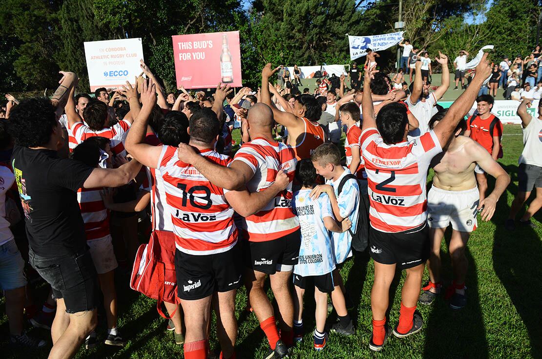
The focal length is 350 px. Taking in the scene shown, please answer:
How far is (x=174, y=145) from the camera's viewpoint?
317cm

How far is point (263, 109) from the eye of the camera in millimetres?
3285

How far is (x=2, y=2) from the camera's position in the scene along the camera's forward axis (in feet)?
126

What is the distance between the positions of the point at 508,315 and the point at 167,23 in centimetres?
3279

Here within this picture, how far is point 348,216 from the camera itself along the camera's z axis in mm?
3604

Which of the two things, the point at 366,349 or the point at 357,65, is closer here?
the point at 366,349

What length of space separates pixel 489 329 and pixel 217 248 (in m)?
3.19

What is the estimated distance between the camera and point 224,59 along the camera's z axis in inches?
914

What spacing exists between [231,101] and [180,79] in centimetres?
2152

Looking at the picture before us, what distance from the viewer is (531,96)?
54.8 ft

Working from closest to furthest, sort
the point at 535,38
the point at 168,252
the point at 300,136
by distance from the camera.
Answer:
the point at 168,252
the point at 300,136
the point at 535,38

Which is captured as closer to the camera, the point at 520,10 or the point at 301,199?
the point at 301,199

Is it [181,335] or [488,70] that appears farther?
[181,335]

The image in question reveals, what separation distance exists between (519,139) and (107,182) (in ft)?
49.9

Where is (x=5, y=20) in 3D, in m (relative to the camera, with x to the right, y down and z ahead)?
(-29.56, -17.70, 38.88)

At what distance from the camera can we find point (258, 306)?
340 cm

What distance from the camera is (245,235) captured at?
3357mm

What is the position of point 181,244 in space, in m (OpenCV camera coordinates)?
(-0.77, 0.57, 3.03)

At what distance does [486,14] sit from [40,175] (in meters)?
41.8

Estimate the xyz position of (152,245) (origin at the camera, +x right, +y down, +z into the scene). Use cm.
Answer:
(-115, 64, 339)

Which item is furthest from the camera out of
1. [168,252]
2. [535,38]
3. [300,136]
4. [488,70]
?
[535,38]

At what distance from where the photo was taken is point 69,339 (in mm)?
2965

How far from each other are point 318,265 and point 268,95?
7.62ft
